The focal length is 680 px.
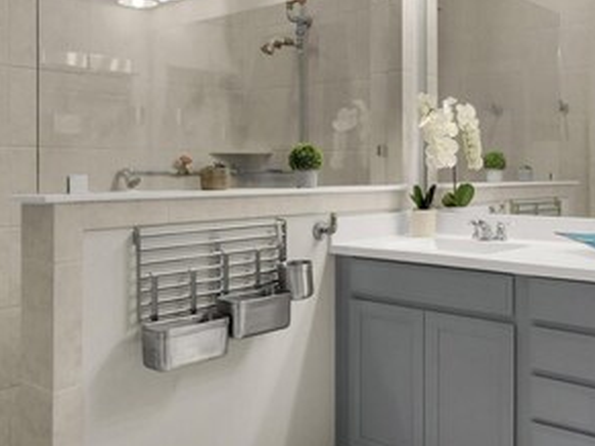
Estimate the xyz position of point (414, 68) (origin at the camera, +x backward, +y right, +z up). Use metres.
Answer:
(-3.23, 0.57, 0.75)

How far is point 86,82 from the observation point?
2.34m

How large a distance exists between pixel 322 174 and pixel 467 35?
3.10ft

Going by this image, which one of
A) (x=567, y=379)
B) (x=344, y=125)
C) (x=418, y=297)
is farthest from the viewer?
(x=344, y=125)

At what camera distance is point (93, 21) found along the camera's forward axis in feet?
7.69

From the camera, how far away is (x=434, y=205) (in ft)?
10.3

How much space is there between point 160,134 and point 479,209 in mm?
1402

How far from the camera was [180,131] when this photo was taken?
8.55 feet

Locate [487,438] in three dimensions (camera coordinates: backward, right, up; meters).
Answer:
(-2.32, 0.66, -0.74)

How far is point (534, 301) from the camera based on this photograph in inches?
84.7

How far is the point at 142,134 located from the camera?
8.19 feet

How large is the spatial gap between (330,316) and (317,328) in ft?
0.26

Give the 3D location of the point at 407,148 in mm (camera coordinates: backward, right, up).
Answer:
(-3220, 536, 360)

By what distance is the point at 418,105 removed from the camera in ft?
10.5

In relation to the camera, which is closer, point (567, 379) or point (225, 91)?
point (567, 379)

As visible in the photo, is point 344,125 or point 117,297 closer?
point 117,297

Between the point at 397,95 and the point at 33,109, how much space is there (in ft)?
5.23

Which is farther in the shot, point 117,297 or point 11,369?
point 11,369

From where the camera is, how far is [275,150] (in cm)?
285

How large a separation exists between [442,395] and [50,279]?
1351 mm

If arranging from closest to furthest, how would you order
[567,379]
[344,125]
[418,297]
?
[567,379] < [418,297] < [344,125]

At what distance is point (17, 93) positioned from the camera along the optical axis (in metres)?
3.10

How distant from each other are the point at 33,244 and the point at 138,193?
0.32 m
